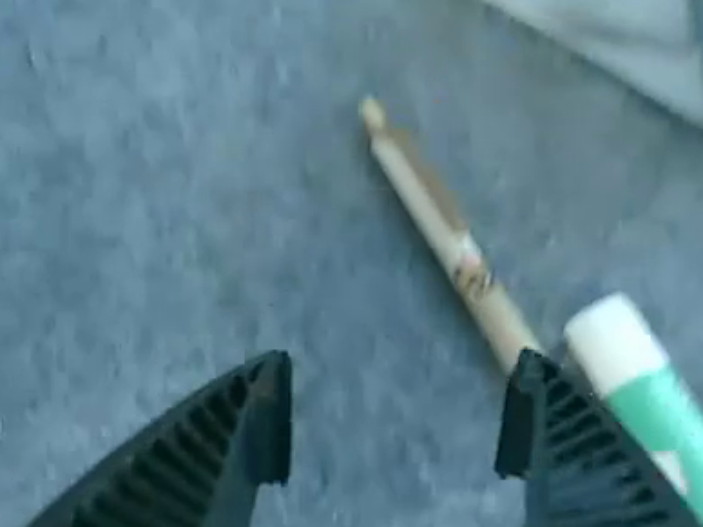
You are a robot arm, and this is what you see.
How far does point (537, 511) lie from the point of view of this shot? Round it. Tell me briefly. -> Somewhere near 0.09m.
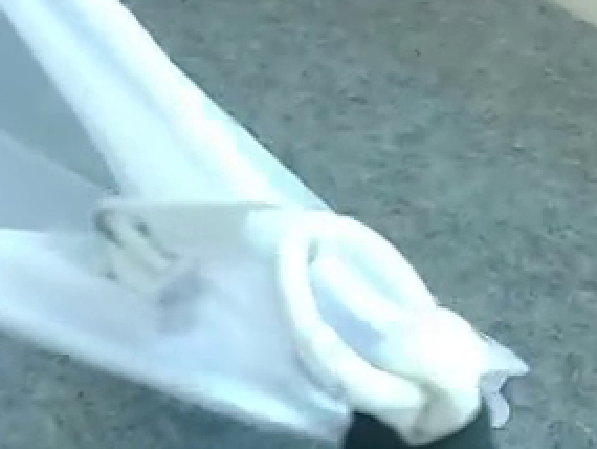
How far does point (484, 250) lie from the point of view of this shot? Round it. Tell me briefly. -> Somewhere near 0.34m.
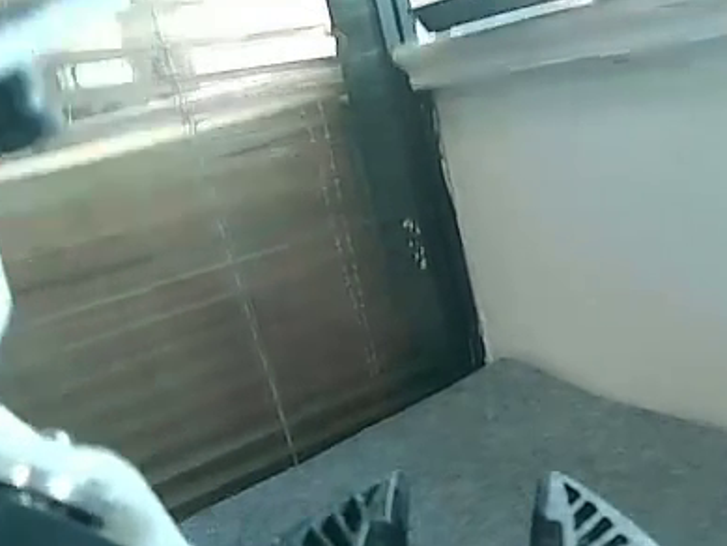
How far does point (595, 217) lie from the point of view of this shot? Round it. Tell me briefly. -> Somewhere near 0.59m.
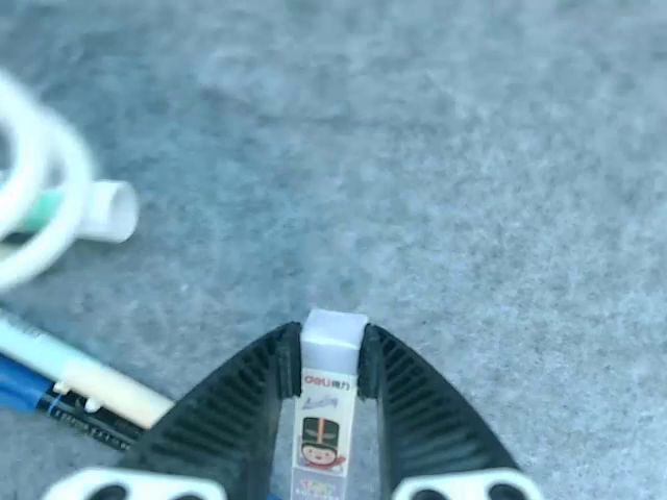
How far does point (553, 400) lie from the point of view of this shot? Round it. Tell me briefly. -> Somewhere near 0.17m.
